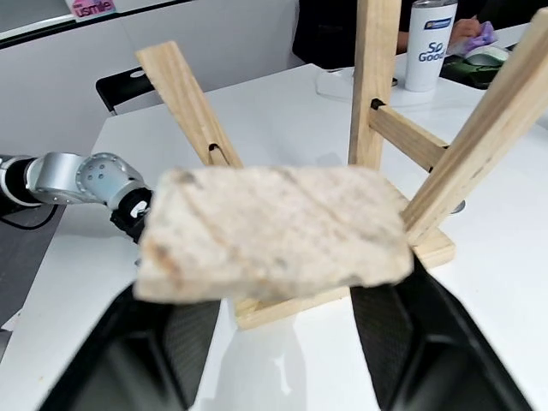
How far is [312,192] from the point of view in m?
0.061

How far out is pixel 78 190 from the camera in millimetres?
296

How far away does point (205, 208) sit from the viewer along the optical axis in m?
0.058

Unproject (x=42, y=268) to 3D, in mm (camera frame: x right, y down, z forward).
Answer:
(-341, 73, 375)

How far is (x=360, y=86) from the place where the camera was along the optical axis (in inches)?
10.09

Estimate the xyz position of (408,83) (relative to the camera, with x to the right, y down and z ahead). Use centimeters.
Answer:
(30.4, -31.4, 60.7)

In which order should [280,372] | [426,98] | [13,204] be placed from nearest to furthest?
1. [280,372]
2. [13,204]
3. [426,98]

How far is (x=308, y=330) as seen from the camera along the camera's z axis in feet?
0.819

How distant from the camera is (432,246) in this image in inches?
10.72

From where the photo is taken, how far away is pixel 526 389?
7.54 inches

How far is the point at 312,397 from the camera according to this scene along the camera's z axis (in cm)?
21.2

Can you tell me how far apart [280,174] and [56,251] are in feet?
1.571

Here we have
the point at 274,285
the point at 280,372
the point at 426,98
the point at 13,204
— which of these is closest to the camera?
the point at 274,285

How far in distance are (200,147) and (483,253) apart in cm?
32.1

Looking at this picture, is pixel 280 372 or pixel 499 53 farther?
pixel 499 53

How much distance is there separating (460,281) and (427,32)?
517 mm

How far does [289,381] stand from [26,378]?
0.273 metres

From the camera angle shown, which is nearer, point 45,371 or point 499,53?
point 45,371

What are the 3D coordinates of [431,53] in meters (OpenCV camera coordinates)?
(0.321, -0.344, 0.542)

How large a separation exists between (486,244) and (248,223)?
0.332 m

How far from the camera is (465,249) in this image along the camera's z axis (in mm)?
287

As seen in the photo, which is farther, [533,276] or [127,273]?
[127,273]

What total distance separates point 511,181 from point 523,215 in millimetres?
67
